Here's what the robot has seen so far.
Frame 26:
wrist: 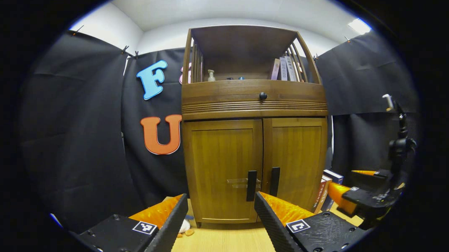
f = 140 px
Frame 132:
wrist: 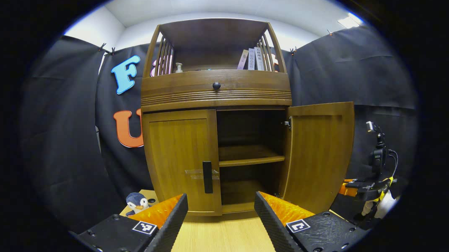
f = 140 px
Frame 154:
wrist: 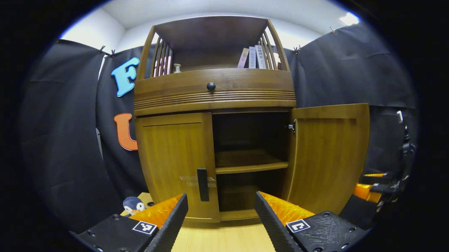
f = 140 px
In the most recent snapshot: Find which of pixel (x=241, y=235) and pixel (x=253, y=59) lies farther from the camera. Pixel (x=253, y=59)
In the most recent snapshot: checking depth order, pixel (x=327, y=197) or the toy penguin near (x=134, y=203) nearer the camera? Pixel (x=327, y=197)
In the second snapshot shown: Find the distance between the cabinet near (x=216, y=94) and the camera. 0.427 meters
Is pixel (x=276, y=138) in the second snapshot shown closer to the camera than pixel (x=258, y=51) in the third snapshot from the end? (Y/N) Y
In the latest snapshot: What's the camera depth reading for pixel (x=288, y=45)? 1.033 meters
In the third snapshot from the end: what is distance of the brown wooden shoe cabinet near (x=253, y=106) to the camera 0.429 meters
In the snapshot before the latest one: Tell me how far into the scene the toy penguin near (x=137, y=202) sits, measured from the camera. 0.371 meters
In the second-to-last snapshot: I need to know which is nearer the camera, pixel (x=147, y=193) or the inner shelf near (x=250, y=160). The inner shelf near (x=250, y=160)
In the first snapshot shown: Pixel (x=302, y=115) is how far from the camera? 0.418 meters
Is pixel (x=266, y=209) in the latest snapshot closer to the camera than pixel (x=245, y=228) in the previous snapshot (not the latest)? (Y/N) Y
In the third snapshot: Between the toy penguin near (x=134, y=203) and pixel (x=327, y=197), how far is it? 0.652 meters
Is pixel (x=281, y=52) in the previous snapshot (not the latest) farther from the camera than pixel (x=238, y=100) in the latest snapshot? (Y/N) Y
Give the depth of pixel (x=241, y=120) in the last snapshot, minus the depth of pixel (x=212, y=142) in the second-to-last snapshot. 0.314 meters
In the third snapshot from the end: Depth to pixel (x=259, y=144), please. 0.429 meters
